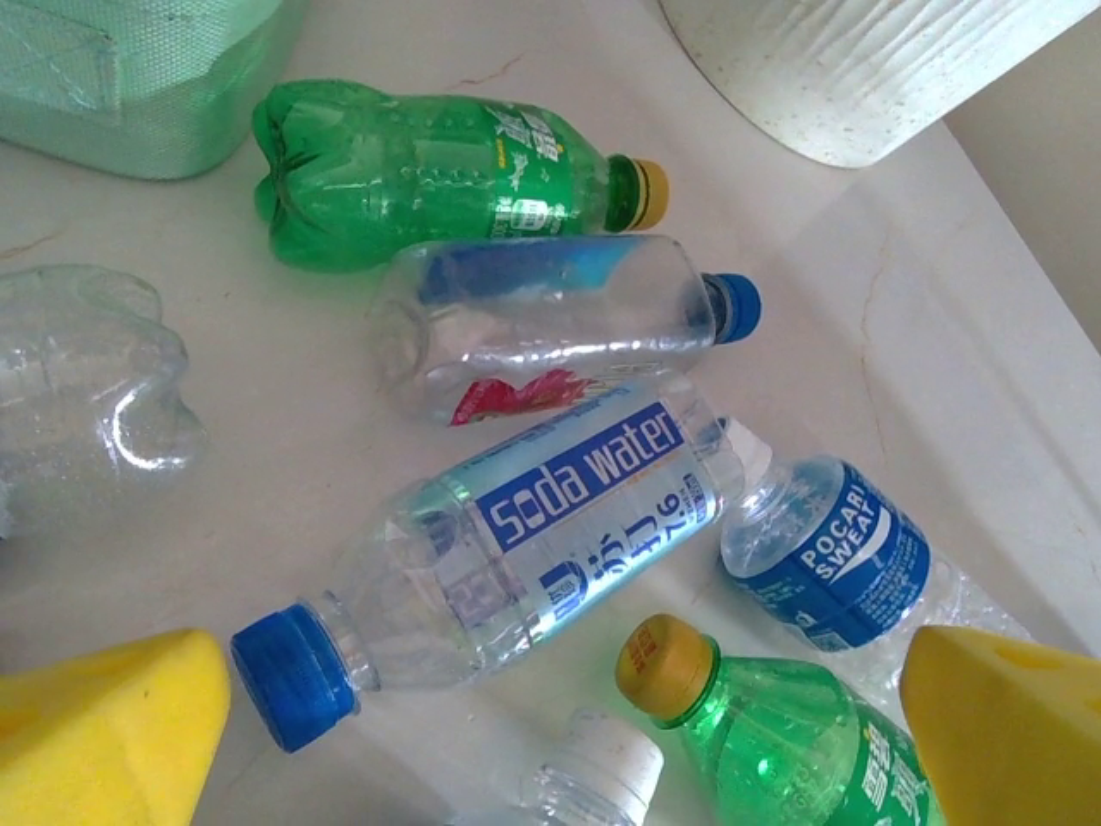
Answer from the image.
Pulling a blind down over this picture from the top, which disappears first: the blue-capped bottle at pixel <494, 551> or the green bottle at pixel <381, 172>?
=> the green bottle
If this photo is mirrored horizontally, which side of the blue label at pixel <847, 585> will the blue-capped bottle at pixel <494, 551> be on, right or left?
=> right
In the picture, is moving to the green bottle at pixel <381, 172> from the centre a move away from or towards the left edge?
=> towards
If I crop a thin strip at a time from the right side, which of the blue label at pixel <847, 585> or the green bottle at pixel <381, 172> stays in the picture longer?
=> the green bottle
